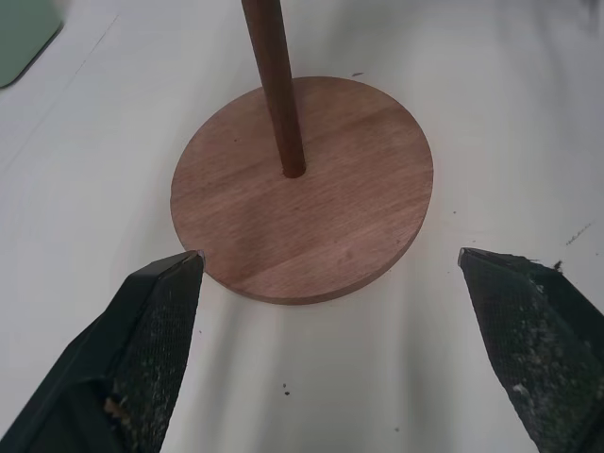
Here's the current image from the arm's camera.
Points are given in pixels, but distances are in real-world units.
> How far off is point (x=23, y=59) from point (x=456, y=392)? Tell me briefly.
Around 39.5 centimeters, point to point.
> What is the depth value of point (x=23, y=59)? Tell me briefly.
Its depth is about 30.8 centimeters.
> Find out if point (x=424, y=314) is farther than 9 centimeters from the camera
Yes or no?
yes
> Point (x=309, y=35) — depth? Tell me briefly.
Roughly 26.2 centimeters.
